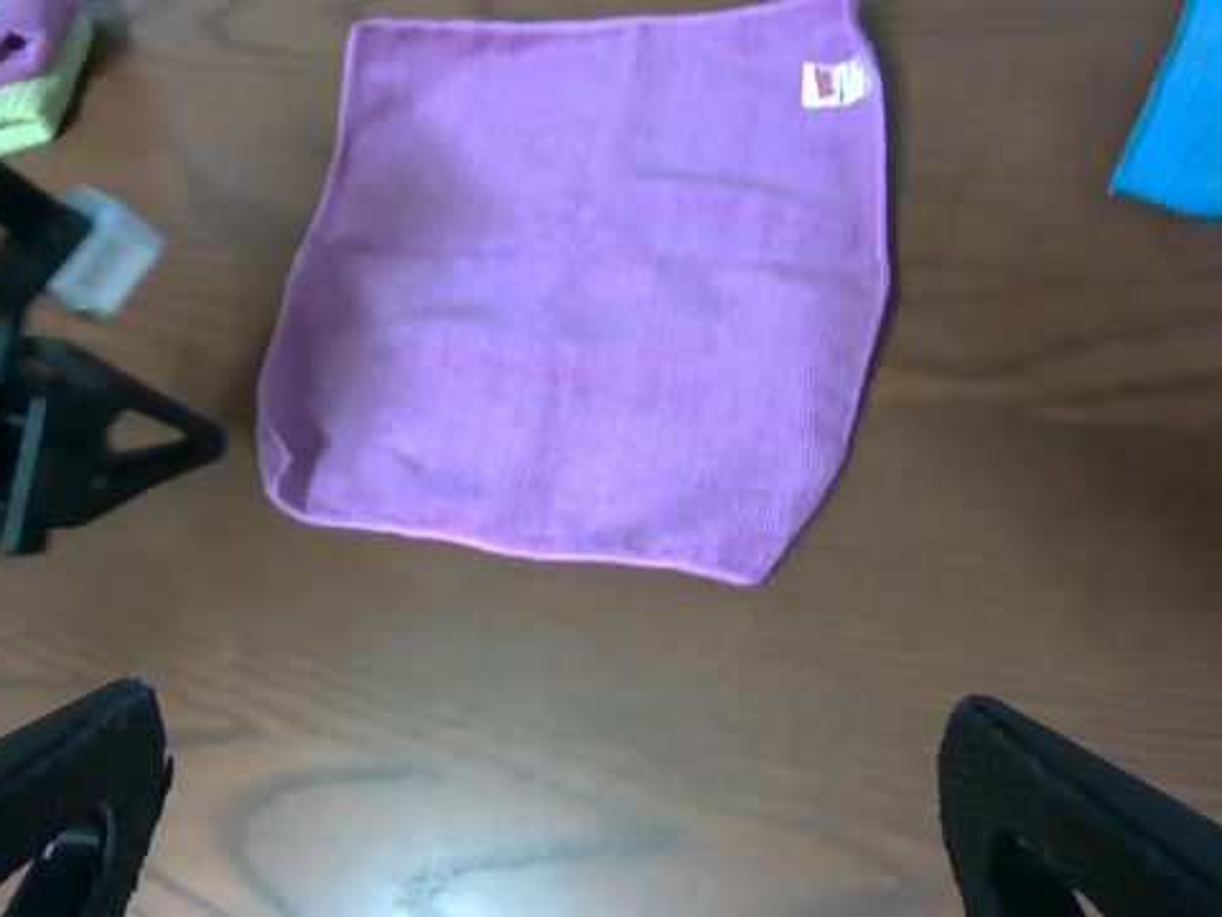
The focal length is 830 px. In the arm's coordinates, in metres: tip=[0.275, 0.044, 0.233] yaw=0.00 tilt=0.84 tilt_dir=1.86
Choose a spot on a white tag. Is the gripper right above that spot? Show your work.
White tag: at (836, 80)
Where the gripper would land: (749, 768)
Error right in the image: about 0.066 m
Error up in the image: about 0.303 m
Image right, in the arm's axes = (cos(yaw), sin(yaw)) = (cos(0.00), sin(0.00)) = (1.000, 0.000)
Image up, in the arm's axes = (-sin(yaw), cos(yaw)) = (0.000, 1.000)
Move = error right * image right + error up * image up = 0.066 * (1.000, 0.000) + 0.303 * (0.000, 1.000) = (0.066, 0.303) m
Target = tip + move = (0.275, 0.044) + (0.066, 0.303) = (0.341, 0.347) m
Length of the move = sqrt(0.066^2 + 0.303^2) = 0.310 m
Lined up (within 0.02 m)? 0.310 >= 0.02, so no
